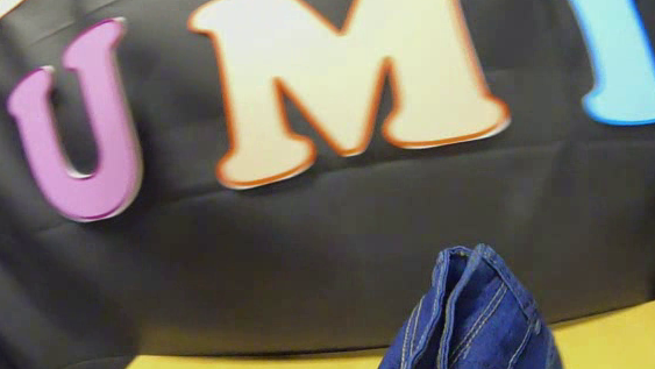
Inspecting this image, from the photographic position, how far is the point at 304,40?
38.5cm

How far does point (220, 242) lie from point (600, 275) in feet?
1.72

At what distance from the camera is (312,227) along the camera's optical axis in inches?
17.40

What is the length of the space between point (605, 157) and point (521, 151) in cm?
11.6

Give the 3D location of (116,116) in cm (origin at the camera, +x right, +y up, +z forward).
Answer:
(-28.3, 11.5, 44.1)

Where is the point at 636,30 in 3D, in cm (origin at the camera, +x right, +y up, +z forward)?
(36.1, 24.9, 31.0)

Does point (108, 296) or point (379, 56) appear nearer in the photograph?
point (379, 56)

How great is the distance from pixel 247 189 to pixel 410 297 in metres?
0.26

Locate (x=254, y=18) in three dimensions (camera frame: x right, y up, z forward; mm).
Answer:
(-90, 220, 388)

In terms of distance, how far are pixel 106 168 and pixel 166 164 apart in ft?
0.34

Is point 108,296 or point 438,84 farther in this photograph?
point 108,296

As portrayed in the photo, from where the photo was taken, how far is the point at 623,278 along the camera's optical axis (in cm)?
40.1

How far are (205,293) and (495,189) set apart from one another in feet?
1.38

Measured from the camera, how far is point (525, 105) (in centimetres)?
36.2

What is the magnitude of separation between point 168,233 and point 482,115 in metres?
0.42

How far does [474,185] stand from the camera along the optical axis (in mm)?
396

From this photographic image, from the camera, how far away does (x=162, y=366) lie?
566 mm

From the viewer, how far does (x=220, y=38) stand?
400 millimetres

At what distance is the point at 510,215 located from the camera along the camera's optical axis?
39.8cm

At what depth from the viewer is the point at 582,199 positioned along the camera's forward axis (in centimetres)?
37.9
